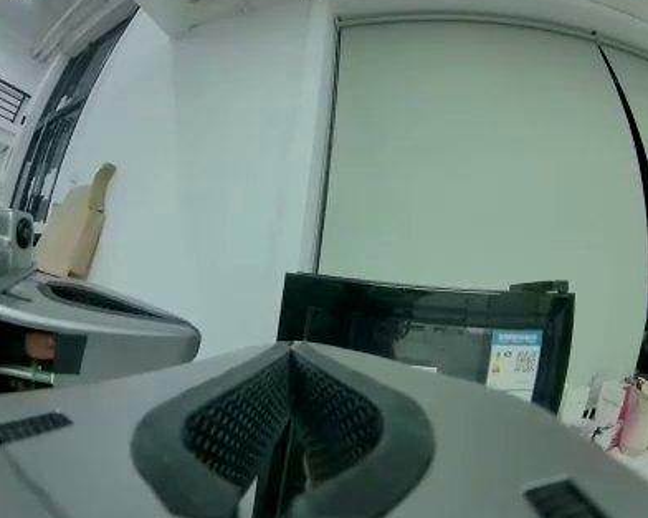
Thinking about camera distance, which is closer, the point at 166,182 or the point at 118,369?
the point at 118,369

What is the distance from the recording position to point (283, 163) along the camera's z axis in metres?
1.00

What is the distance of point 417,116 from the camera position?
107.1cm

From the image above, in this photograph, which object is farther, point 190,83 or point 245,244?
point 190,83

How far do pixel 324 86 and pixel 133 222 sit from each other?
4.259 ft

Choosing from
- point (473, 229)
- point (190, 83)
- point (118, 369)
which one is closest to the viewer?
point (118, 369)

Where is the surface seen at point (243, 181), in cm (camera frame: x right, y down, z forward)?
(-35.6, -34.3, 104.1)

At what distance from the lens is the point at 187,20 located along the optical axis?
1230 mm

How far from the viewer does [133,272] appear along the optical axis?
1117 mm

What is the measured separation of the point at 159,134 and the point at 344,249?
130.2 cm

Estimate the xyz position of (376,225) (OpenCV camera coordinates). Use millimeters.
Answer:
(225, -138, 1073)

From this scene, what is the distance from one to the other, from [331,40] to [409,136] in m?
0.75

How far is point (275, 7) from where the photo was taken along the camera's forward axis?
3.791 feet

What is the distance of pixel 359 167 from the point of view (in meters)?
1.11

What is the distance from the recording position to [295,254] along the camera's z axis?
37.43 inches

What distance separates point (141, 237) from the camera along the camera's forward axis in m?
1.15

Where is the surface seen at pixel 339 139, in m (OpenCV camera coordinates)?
(0.087, -0.576, 1.137)

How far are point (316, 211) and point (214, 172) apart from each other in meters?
0.54

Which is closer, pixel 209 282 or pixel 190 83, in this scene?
pixel 209 282

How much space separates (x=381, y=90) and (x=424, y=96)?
8.83 inches

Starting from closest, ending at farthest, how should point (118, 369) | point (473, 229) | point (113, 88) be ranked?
point (118, 369)
point (473, 229)
point (113, 88)

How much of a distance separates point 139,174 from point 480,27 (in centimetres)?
229.4

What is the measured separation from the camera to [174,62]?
4.240 ft
